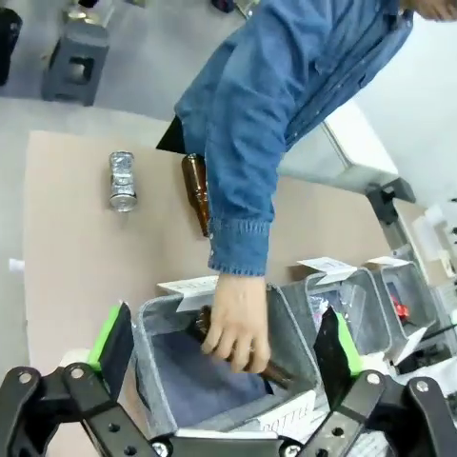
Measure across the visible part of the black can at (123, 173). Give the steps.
Actual size ~ 11.8 cm
Edges: (123, 151), (123, 211)
Size in the image = 211 - 151 = 60 px
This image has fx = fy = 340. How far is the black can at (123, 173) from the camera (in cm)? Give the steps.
Distance from the camera = focal length * actual size / size in the image = 340 * 11.8 / 60 = 66.9 cm
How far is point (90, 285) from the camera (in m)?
0.553
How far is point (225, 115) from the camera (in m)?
0.476
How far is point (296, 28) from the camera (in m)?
0.447
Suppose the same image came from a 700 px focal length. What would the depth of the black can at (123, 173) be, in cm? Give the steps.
Distance from the camera = focal length * actual size / size in the image = 700 * 11.8 / 60 = 137.7 cm
